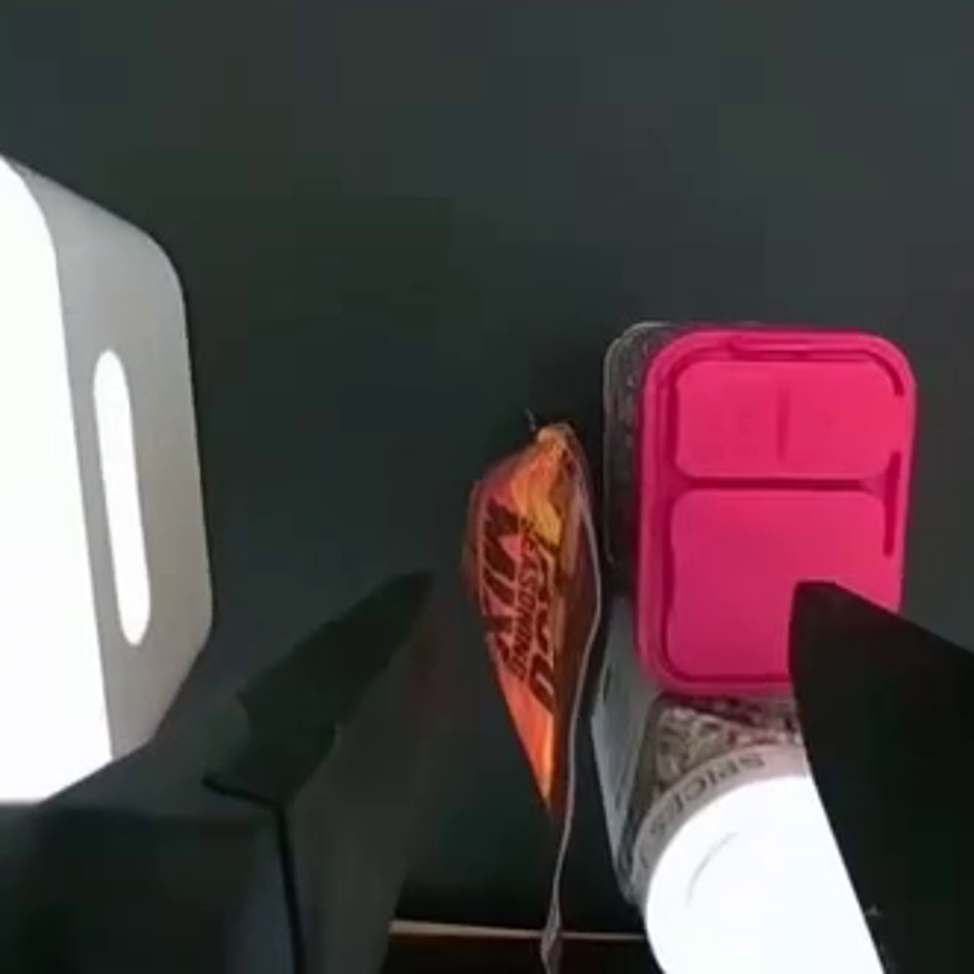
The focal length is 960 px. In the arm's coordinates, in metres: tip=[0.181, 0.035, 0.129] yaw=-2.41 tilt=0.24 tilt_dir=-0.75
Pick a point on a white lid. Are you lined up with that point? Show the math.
White lid: pixel (766, 872)
Going straight down, the gripper lands at: (597, 505)
Gap right in the image: about 0.026 m
Gap up in the image: about -0.053 m
Image right, in the arm's axes = (cos(yaw), sin(yaw)) = (cos(-2.41), sin(-2.41)) = (-0.744, -0.668)
Image up, in the arm's axes = (-sin(yaw), cos(yaw)) = (0.668, -0.744)
Move = gap right * image right + gap up * image up = 0.026 * (-0.744, -0.668) + (-0.053) * (0.668, -0.744) = (-0.055, 0.022) m
Target = tip + move = (0.181, 0.035) + (-0.055, 0.022) = (0.126, 0.057) m
Length of the move = sqrt((-0.055)^2 + 0.022^2) = 0.059 m
Lined up (within 0.02 m)? 0.059 >= 0.02, so no
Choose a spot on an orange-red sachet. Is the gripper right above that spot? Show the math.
Orange-red sachet: pixel (531, 592)
Going straight down, the gripper lands at: (597, 505)
Gap right in the image: about -0.011 m
Gap up in the image: about -0.015 m
Image right, in the arm's axes = (cos(yaw), sin(yaw)) = (cos(-2.41), sin(-2.41)) = (-0.744, -0.668)
Image up, in the arm's axes = (-sin(yaw), cos(yaw)) = (0.668, -0.744)
Move = gap right * image right + gap up * image up = -0.011 * (-0.744, -0.668) + (-0.015) * (0.668, -0.744) = (-0.002, 0.019) m
Target = tip + move = (0.181, 0.035) + (-0.002, 0.019) = (0.179, 0.054) m
Length of the move = sqrt((-0.002)^2 + 0.019^2) = 0.019 m
Lined up (within 0.02 m)? 0.019 < 0.02, so yes
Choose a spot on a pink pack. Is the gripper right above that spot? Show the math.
Pink pack: pixel (781, 507)
Going straight down, the gripper lands at: (597, 505)
Gap right in the image: about 0.032 m
Gap up in the image: about 0.002 m
Image right, in the arm's axes = (cos(yaw), sin(yaw)) = (cos(-2.41), sin(-2.41)) = (-0.744, -0.668)
Image up, in the arm's axes = (-sin(yaw), cos(yaw)) = (0.668, -0.744)
Move = gap right * image right + gap up * image up = 0.032 * (-0.744, -0.668) + 0.002 * (0.668, -0.744) = (-0.022, -0.023) m
Target = tip + move = (0.181, 0.035) + (-0.022, -0.023) = (0.159, 0.012) m
Length of the move = sqrt((-0.022)^2 + (-0.023)^2) = 0.032 m
Lined up (within 0.02 m)? 0.032 >= 0.02, so no
